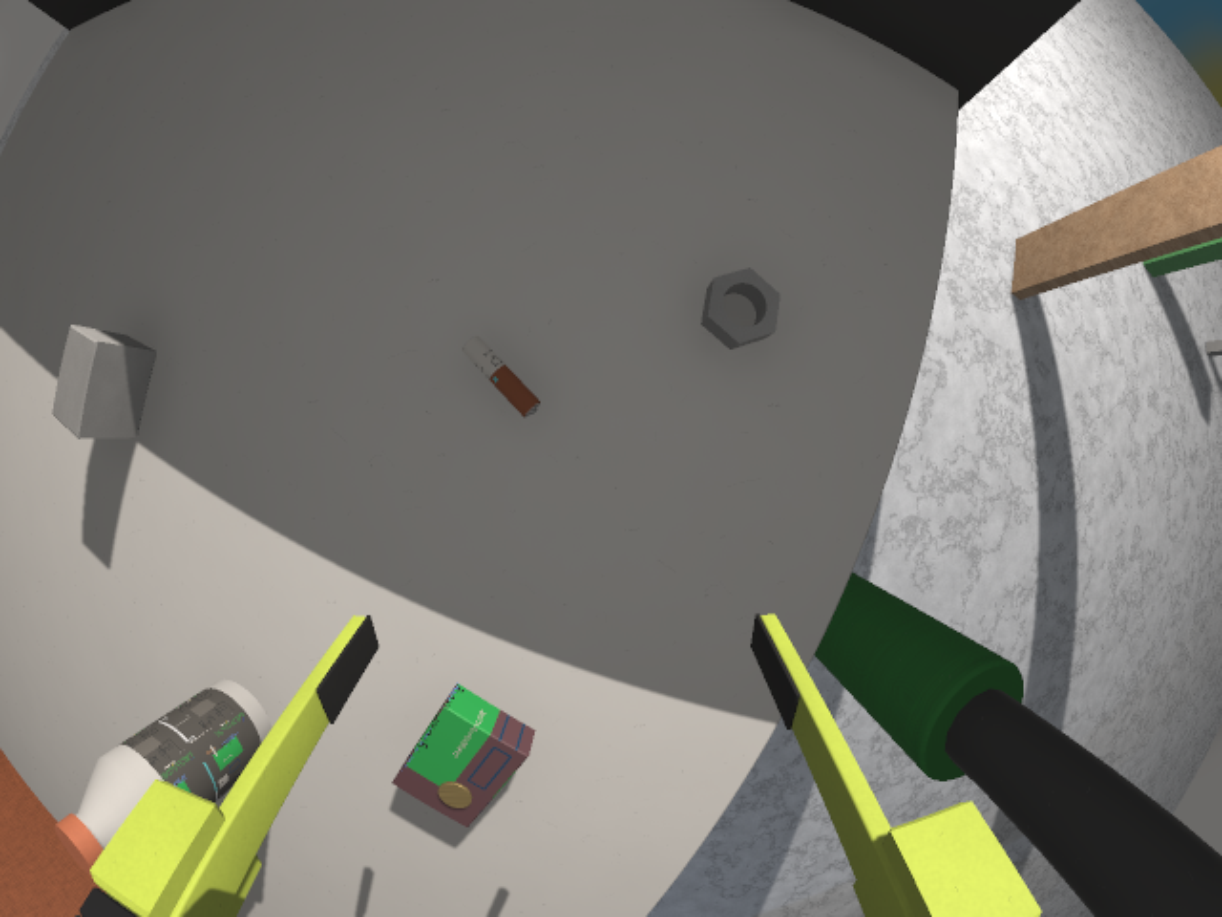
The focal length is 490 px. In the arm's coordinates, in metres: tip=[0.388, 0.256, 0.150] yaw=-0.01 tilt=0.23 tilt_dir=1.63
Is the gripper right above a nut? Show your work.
Nut: pixel (755, 295)
Going straight down, the gripper lands at: (585, 529)
Gap right in the picture ≈ 0.082 m
Gap up in the picture ≈ 0.109 m
Picture right, in the arm's axes = (cos(yaw), sin(yaw)) = (cos(-0.01), sin(-0.01)) = (1.000, -0.010)
Picture up, in the arm's axes = (-sin(yaw), cos(yaw)) = (0.010, 1.000)
Move = gap right · picture right + gap up · picture up = 0.082 · (1.000, -0.010) + 0.109 · (0.010, 1.000) = (0.083, 0.108) m
New position = tip + move = (0.388, 0.256) + (0.083, 0.108) = (0.471, 0.364) m
Distance to move = √(0.083² + 0.108²) = 0.136 m
Lined up (within 0.02 m)? 0.136 ≥ 0.02, so no
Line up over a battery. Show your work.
Battery: pixel (501, 377)
Going straight down, the gripper lands at: (585, 529)
Gap right in the picture ≈ -0.036 m
Gap up in the picture ≈ 0.071 m
Picture right, in the arm's axes = (cos(yaw), sin(yaw)) = (cos(-0.01), sin(-0.01)) = (1.000, -0.010)
Picture up, in the arm's axes = (-sin(yaw), cos(yaw)) = (0.010, 1.000)
Move = gap right · picture right + gap up · picture up = -0.036 · (1.000, -0.010) + 0.071 · (0.010, 1.000) = (-0.035, 0.071) m
New position = tip + move = (0.388, 0.256) + (-0.035, 0.071) = (0.353, 0.327) m
Distance to move = √((-0.035)² + 0.071²) = 0.079 m
Lined up before moving (within 0.02 m)? 0.079 ≥ 0.02, so no
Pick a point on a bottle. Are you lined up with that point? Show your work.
Bottle: pixel (172, 753)
Going straight down, the gripper lands at: (585, 529)
Gap right in the picture ≈ -0.221 m
Gap up in the picture ≈ -0.114 m
Picture right, in the arm's axes = (cos(yaw), sin(yaw)) = (cos(-0.01), sin(-0.01)) = (1.000, -0.010)
Picture up, in the arm's axes = (-sin(yaw), cos(yaw)) = (0.010, 1.000)
Move = gap right · picture right + gap up · picture up = -0.221 · (1.000, -0.010) + (-0.114) · (0.010, 1.000) = (-0.222, -0.112) m
New position = tip + move = (0.388, 0.256) + (-0.222, -0.112) = (0.166, 0.144) m
Distance to move = √((-0.222)² + (-0.112)²) = 0.249 m
Lined up (within 0.02 m)? 0.249 ≥ 0.02, so no
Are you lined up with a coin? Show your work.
Coin: pixel (455, 795)
Going straight down, the gripper lands at: (585, 529)
Gap right in the picture ≈ -0.073 m
Gap up in the picture ≈ -0.141 m
Picture right, in the arm's axes = (cos(yaw), sin(yaw)) = (cos(-0.01), sin(-0.01)) = (1.000, -0.010)
Picture up, in the arm's axes = (-sin(yaw), cos(yaw)) = (0.010, 1.000)
Move = gap right · picture right + gap up · picture up = -0.073 · (1.000, -0.010) + (-0.141) · (0.010, 1.000) = (-0.074, -0.140) m
New position = tip + move = (0.388, 0.256) + (-0.074, -0.140) = (0.314, 0.116) m
Distance to move = √((-0.074)² + (-0.140)²) = 0.158 m
Lined up (within 0.02 m)? 0.158 ≥ 0.02, so no
